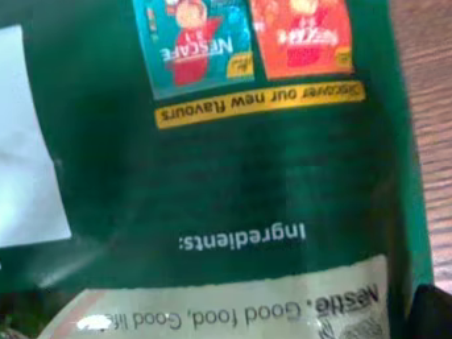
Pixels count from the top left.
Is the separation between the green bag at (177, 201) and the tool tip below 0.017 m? No
